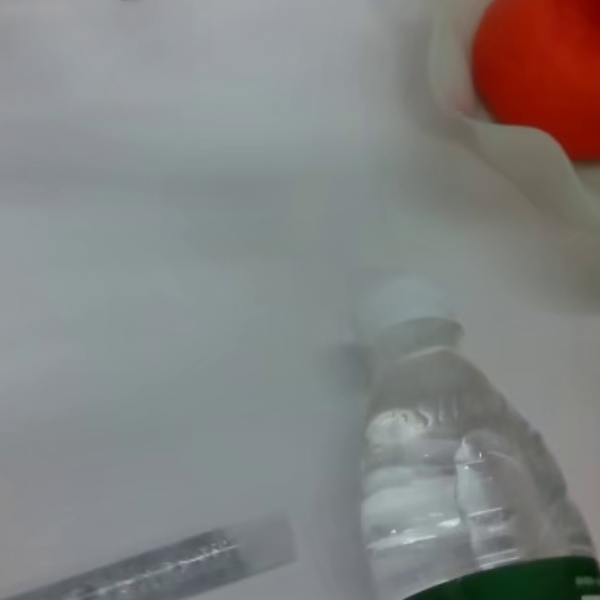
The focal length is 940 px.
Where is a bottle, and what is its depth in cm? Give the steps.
Position in the image: (464, 505)
Edge pixels: (363, 541), (561, 475)
Size in pixels = √((561 - 363)² + (541 - 475)²) = 209 px
Physical size ≈ 5.7 cm
Distance from the camera = focal length × physical size / size in pixels = 940 × 5.7 / 209 = 25.6 cm
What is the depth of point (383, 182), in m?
0.38
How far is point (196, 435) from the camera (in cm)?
30.5
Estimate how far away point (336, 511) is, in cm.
29.7
